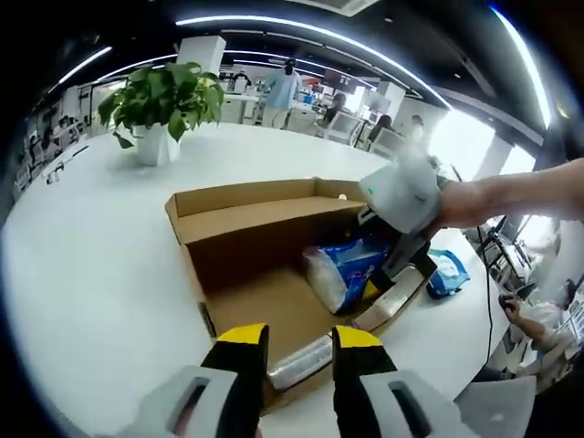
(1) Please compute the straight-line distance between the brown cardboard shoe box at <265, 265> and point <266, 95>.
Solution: approximately 273 cm
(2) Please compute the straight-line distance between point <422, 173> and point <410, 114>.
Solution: approximately 579 cm
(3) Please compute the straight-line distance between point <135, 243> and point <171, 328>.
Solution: approximately 16 cm
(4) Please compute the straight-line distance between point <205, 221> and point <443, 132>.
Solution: approximately 531 cm
